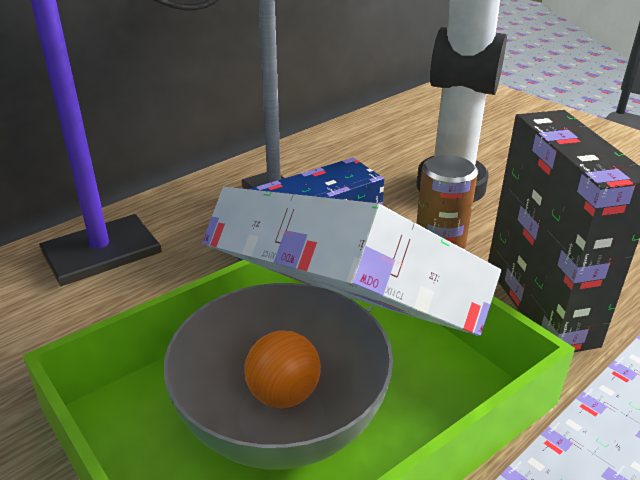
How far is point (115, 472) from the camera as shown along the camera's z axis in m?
0.56

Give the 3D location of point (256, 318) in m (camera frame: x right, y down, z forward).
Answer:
(-0.064, 0.080, 0.657)

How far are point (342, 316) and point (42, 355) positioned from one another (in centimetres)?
27.9

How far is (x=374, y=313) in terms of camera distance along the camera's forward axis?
738 millimetres

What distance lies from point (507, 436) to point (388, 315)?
0.650 feet

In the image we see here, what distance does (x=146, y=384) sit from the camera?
2.128 ft

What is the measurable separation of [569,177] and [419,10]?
0.76m

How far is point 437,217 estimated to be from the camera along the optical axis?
0.79 m

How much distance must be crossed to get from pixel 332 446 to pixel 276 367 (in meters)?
0.10

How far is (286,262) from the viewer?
500 millimetres

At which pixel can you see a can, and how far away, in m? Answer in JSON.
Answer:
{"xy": [447, 197], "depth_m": 0.766}

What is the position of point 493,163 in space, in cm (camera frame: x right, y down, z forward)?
(27.9, -12.3, 104.3)

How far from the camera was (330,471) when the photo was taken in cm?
56.7

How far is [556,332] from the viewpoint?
0.67 m

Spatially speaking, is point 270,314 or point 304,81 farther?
point 304,81

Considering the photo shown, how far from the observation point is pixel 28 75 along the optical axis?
0.81 m

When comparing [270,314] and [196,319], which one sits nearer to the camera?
[196,319]

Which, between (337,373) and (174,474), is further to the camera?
(337,373)
